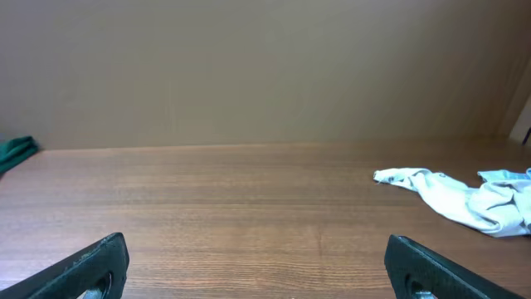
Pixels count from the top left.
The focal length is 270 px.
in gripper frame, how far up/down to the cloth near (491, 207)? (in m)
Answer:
Down 0.150 m
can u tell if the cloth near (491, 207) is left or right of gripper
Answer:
Right
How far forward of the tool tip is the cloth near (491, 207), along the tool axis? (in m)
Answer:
Around 0.224 m
